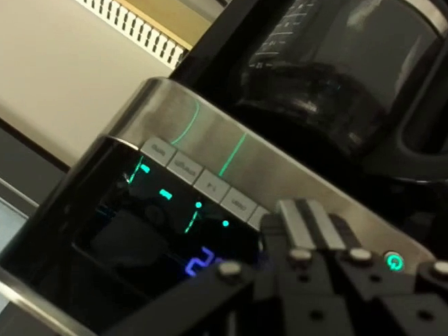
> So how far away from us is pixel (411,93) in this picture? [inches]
About 12.3 inches.
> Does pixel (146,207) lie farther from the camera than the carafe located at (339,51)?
no
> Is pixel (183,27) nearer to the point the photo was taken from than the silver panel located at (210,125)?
no
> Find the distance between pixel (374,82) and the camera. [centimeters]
Roughly 31.3 centimeters from the viewpoint.
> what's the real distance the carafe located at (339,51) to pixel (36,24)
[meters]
Best guess: 0.512 meters.
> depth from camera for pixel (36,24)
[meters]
Pixel (36,24) sits about 0.690 meters away.
